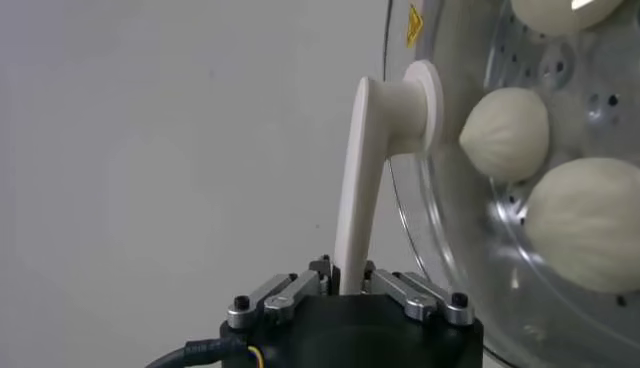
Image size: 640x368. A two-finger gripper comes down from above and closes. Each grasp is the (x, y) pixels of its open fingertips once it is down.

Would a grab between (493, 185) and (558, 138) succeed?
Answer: No

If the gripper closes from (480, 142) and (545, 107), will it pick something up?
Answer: Yes

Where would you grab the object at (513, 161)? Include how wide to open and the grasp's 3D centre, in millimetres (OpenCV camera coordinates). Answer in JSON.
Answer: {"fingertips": [[506, 81], [507, 187]], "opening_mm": 90, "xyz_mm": [161, -46, 281]}

